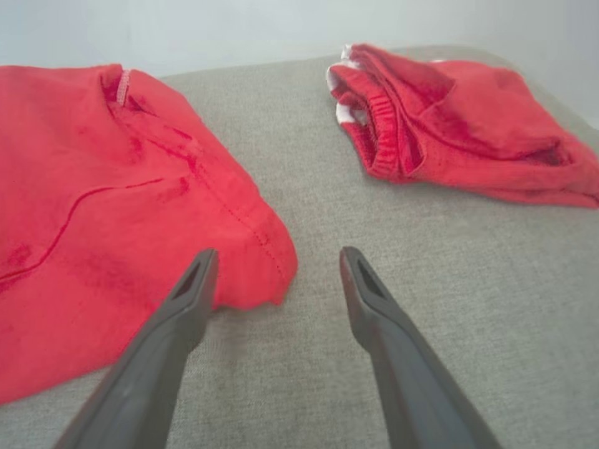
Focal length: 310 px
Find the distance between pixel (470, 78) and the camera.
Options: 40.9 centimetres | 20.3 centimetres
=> 20.3 centimetres
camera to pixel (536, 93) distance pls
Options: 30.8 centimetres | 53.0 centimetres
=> 30.8 centimetres
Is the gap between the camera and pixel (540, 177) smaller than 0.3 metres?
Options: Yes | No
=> Yes
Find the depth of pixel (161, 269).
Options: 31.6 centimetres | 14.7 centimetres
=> 14.7 centimetres
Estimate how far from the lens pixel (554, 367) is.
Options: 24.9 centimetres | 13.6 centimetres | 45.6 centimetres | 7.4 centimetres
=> 13.6 centimetres
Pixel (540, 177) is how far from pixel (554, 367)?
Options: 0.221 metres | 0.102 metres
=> 0.102 metres
